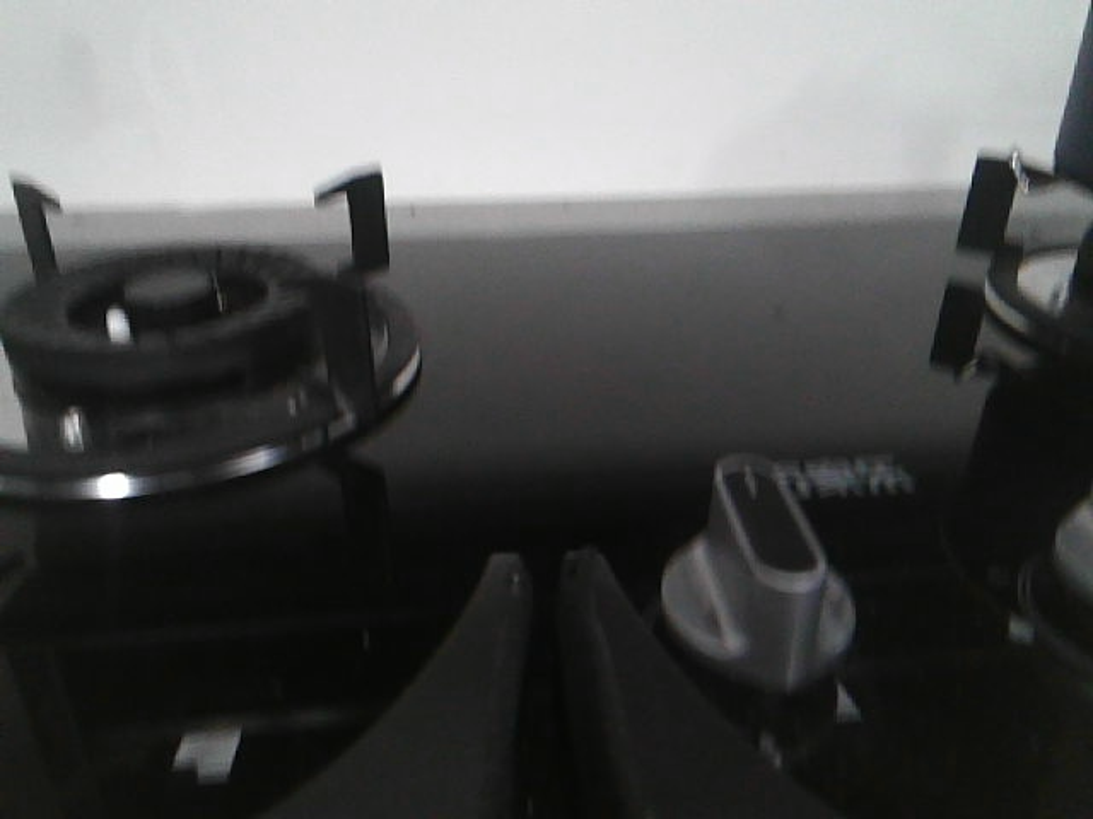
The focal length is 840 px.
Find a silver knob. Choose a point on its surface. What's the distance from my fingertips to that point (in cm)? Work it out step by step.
Where the fingertips would meet: pixel (544, 614), depth ≈ 11.6 cm
Silver knob: pixel (757, 604), depth ≈ 16.7 cm
Ahead = object depth − fingertip depth = 16.7 − 11.6 = 5.1 cm
Right of the fingertips ≈ 4.2 cm
Down from the fingertips ≈ 1.2 cm
Straight-line distance = √(ahead² + right² + down²) = √(5.1² + 4.2² + 1.2²) = 6.7 cm
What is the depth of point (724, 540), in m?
0.18
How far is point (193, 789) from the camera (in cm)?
16.6
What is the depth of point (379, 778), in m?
0.06
